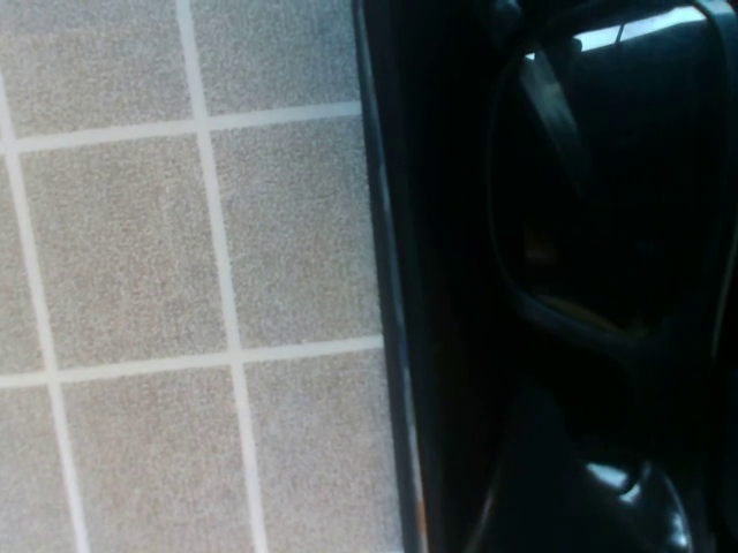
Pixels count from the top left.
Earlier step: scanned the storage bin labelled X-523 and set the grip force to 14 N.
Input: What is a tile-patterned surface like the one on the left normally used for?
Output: Covering a floor or wall
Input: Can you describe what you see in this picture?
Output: A grey, speckled surface with a grid of pale lines fills the left side, and a glossy black object with curved, reflective parts fills the right.
Input: Find the distance between the surface at (226,431) and the camera. I need it in centimetres. Roughly is fine.
Output: Roughly 15 cm.
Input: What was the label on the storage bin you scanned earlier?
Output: The storage bin was labelled X-523.
Input: Quick one: depth of the point at (388,289) (centimetres)? Roughly is fine.
Output: Roughly 14 cm.
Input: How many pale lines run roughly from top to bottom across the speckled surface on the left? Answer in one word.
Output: Two
Input: From the camera, how far is the surface at (75,271) (centimetres)? Roughly is fine.
Output: Roughly 14 cm.
Input: Measure the straight-line distance from the surface at (133,90) to the point at (388,289). I need it in centimetres. Roughly is fine.
Output: Roughly 6 cm.
